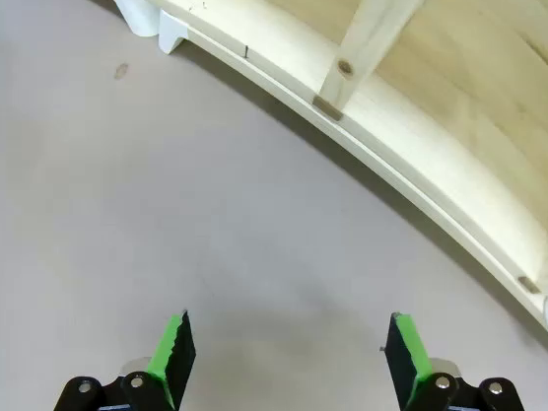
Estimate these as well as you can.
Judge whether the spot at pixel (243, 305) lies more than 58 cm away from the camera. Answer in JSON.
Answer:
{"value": false}
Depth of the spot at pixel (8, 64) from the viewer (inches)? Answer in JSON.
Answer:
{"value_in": 10.4}
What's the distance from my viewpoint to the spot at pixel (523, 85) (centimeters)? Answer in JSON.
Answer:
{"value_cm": 23.4}
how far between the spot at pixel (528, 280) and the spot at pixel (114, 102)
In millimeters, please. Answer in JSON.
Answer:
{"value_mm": 347}
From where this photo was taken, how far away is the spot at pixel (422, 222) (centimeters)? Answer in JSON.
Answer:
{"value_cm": 27.5}
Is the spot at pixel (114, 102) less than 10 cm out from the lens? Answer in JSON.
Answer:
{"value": false}
